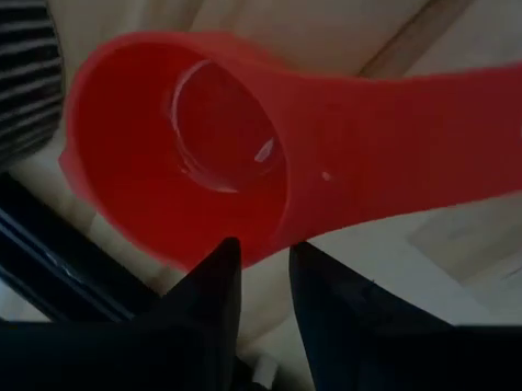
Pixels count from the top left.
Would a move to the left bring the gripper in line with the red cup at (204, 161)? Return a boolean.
true
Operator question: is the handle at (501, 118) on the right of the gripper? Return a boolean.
true
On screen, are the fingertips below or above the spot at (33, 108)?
below
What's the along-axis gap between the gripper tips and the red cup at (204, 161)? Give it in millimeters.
46 millimeters
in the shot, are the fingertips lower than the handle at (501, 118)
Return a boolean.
true
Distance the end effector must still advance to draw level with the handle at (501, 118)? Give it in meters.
0.005 meters
